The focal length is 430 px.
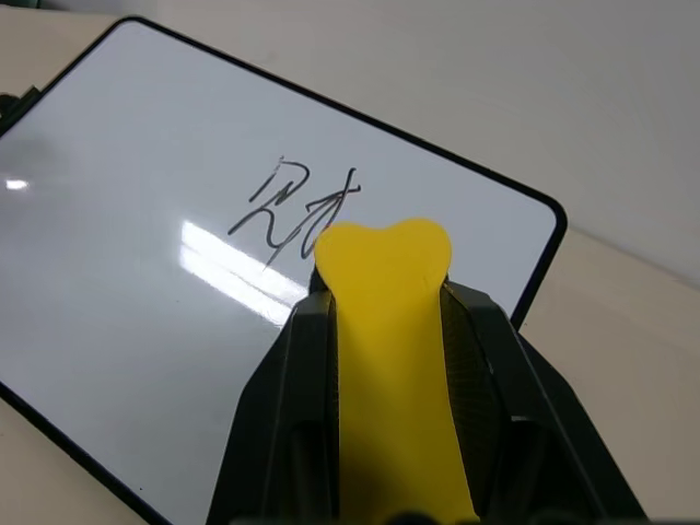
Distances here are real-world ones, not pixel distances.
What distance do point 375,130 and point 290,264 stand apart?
84mm

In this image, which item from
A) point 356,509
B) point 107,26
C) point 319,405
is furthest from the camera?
point 107,26

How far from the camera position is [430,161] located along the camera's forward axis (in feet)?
0.69

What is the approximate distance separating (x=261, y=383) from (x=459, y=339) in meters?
0.04

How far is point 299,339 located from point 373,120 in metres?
0.17

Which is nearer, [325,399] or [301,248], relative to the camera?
[325,399]

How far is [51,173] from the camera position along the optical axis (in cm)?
22.4

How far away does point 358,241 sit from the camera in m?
0.10

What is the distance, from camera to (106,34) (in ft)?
0.84

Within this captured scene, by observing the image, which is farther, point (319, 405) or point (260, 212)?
point (260, 212)

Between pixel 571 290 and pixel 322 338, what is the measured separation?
19.0 cm

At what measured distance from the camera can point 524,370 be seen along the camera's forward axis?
6.8 centimetres

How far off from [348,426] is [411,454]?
0.58 inches

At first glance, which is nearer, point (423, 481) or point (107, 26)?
point (423, 481)

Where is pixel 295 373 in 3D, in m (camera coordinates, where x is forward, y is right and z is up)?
(0.067, -0.008, -0.017)

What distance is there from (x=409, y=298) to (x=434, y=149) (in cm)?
13.6

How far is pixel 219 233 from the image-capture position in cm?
20.1

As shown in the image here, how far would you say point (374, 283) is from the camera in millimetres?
101

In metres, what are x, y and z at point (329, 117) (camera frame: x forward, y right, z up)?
(0.224, -0.008, 0.075)

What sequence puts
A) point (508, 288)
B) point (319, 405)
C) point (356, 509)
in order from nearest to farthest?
point (319, 405) < point (356, 509) < point (508, 288)

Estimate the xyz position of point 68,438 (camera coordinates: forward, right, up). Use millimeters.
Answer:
(175, -113, -72)

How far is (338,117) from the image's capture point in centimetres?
22.4

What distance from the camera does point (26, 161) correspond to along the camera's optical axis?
0.747ft
